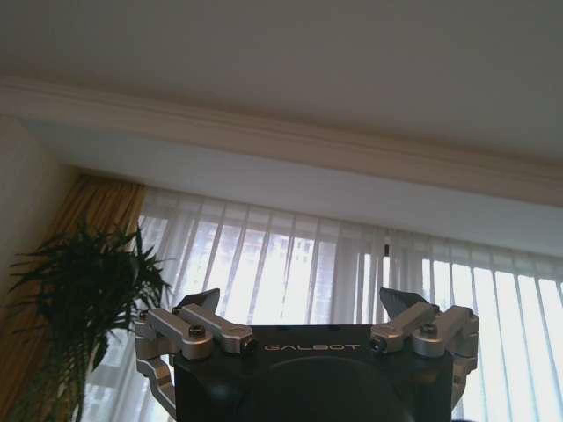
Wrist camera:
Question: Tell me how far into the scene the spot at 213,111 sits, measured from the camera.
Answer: The camera is 2.0 m from the spot at 213,111.

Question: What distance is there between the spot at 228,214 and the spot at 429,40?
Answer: It comes to 1.9 m.

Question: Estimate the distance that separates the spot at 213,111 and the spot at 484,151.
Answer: The distance is about 1.6 m.

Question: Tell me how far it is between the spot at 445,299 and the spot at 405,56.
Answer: My estimate is 1.9 m.

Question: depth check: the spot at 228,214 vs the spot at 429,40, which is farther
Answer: Farther: the spot at 228,214

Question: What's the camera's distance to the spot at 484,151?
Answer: Somewhere near 2.0 m.

